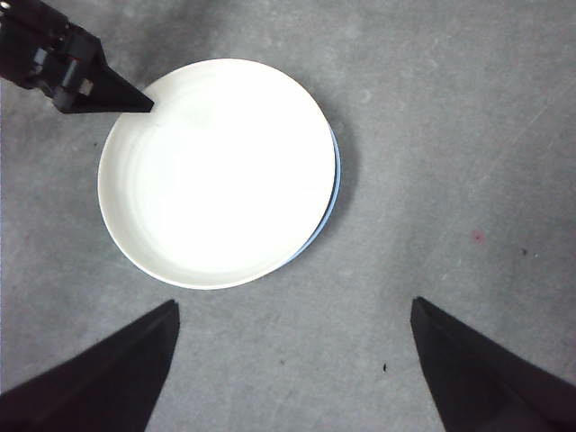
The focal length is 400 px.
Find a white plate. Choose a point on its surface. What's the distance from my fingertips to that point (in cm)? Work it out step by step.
Where the fingertips would meet: at (298, 312), depth ≈ 12.3 cm
White plate: at (217, 180), depth ≈ 37.2 cm
Forward = object depth − fingertip depth = 37.2 − 12.3 = 24.9 cm
Right of the fingertips ≈ -7.2 cm
Down from the fingertips ≈ -6.1 cm
Straight-line distance = √(forward² + right² + down²) = √(24.9² + (-7.2)² + (-6.1)²) = 26.6 cm
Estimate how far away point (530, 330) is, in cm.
31.7
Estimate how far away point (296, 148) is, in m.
0.370
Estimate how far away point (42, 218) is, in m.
0.395
